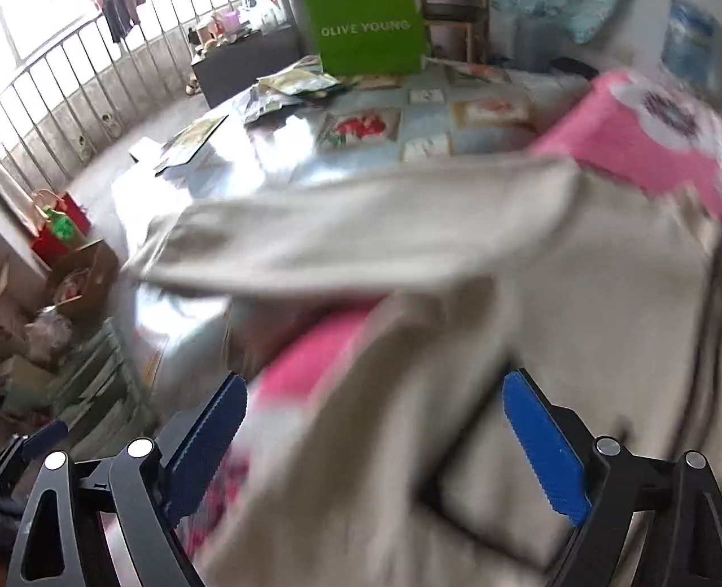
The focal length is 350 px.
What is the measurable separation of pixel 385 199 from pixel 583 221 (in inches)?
7.31

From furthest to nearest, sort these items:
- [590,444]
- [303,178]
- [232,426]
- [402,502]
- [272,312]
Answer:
[303,178]
[272,312]
[402,502]
[232,426]
[590,444]

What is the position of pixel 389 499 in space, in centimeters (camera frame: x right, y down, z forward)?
(1.3, 9.9, 14.7)

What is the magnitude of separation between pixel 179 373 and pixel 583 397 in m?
0.290

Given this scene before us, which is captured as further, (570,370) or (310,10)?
(310,10)

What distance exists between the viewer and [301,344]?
244 mm

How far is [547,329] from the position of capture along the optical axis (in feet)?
0.669

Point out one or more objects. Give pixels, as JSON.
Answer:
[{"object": "green paper bag", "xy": [365, 29]}, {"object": "red bag", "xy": [46, 247]}, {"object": "railing", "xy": [57, 77]}, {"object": "table", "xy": [278, 150]}]

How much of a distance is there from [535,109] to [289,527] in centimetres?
53.5

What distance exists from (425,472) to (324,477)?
5.2 centimetres

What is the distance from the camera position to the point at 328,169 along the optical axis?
41.8 cm

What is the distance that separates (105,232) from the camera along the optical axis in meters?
1.187

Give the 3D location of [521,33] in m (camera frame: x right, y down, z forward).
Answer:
(0.837, -1.373, 1.314)

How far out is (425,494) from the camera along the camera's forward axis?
0.477ft

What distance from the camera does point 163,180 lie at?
19.75 inches

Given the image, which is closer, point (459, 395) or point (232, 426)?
point (232, 426)

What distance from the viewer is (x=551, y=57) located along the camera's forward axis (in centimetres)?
131.6

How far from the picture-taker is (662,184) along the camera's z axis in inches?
10.71
